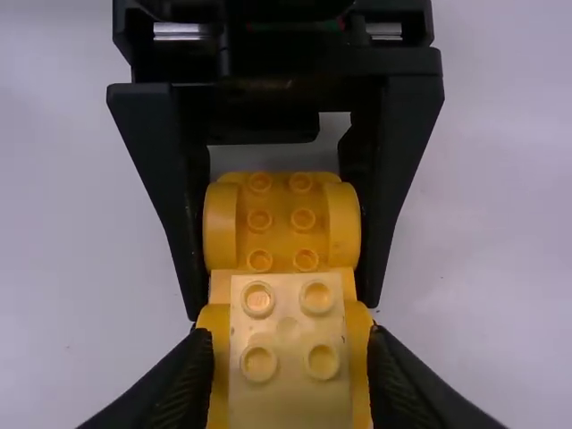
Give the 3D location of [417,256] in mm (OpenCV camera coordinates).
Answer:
(56, 16, 149)

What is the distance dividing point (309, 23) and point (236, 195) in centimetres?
5.9

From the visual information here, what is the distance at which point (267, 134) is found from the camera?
0.15 metres

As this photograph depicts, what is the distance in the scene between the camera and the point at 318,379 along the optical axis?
3.62 inches

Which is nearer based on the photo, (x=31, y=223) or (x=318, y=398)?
(x=318, y=398)

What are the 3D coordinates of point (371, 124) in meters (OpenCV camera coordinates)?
(0.027, -0.031, 0.114)

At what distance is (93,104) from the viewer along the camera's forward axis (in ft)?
0.64

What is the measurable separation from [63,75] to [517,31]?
0.919 ft

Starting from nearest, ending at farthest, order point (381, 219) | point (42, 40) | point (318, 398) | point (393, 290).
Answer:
point (318, 398) → point (381, 219) → point (393, 290) → point (42, 40)

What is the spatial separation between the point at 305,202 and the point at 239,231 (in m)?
0.03

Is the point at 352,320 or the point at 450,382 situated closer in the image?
the point at 352,320

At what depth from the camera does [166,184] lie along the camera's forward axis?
4.18 inches

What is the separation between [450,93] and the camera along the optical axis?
194mm

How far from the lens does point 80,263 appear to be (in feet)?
0.49

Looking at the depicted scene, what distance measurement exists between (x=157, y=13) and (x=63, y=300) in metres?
0.12

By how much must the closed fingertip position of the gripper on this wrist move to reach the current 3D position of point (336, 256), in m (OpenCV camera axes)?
(0.016, -0.022, 0.026)

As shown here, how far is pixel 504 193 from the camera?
6.44 inches

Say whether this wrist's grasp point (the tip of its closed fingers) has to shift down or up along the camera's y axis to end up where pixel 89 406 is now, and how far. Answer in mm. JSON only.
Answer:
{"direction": "down", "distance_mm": 33}

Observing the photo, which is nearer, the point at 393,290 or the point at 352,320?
the point at 352,320

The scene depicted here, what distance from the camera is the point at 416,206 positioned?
0.529ft

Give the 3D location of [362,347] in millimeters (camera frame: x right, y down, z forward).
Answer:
(22, 37, 101)

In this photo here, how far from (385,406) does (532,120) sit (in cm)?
17.8

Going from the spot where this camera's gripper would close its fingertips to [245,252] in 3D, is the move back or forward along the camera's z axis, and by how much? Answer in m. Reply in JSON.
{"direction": "forward", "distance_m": 0.028}

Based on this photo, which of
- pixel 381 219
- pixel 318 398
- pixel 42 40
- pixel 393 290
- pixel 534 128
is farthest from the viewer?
pixel 42 40

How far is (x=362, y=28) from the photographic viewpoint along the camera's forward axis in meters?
0.10

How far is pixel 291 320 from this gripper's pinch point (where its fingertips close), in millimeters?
8

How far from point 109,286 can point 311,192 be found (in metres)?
0.09
